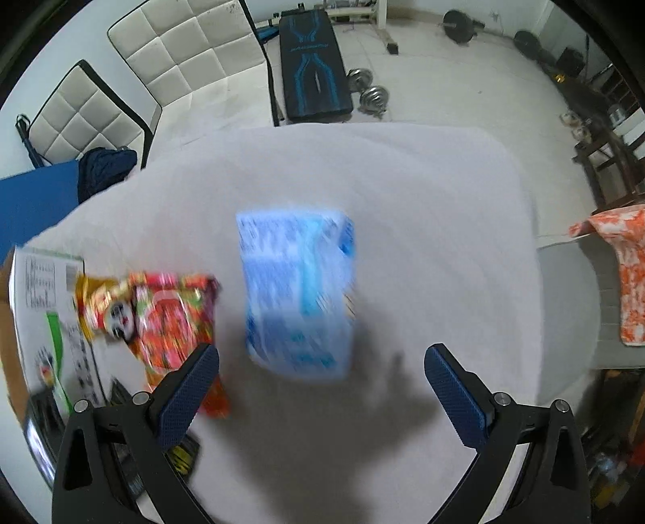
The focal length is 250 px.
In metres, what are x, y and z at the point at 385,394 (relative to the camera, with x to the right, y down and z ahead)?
(0.040, 0.080, 0.142)

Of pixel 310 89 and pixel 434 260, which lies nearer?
pixel 434 260

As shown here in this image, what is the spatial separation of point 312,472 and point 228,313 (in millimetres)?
135

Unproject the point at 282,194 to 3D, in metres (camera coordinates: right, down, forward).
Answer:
(-0.027, -0.052, 0.161)

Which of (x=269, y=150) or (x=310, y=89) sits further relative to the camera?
(x=310, y=89)

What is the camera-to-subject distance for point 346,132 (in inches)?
6.36

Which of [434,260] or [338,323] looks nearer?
[338,323]

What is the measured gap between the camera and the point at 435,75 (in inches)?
36.93

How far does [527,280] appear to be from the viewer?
0.138 m

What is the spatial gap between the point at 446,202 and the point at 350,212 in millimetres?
67

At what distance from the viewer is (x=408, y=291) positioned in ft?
0.482

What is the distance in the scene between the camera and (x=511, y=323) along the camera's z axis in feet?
0.448

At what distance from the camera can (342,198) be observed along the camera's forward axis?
0.513 ft

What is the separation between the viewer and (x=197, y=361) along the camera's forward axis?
0.288ft

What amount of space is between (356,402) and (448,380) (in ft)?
0.259

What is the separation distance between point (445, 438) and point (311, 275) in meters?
0.152

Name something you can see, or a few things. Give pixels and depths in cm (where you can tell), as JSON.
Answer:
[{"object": "red bag", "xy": [173, 323], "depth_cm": 14.4}, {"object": "orange-and-white cloth", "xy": [624, 272]}, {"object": "bench", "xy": [314, 68], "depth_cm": 85.2}, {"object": "light blue wipes pack", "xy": [298, 290], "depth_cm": 12.2}]

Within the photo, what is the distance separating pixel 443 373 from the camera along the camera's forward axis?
88mm
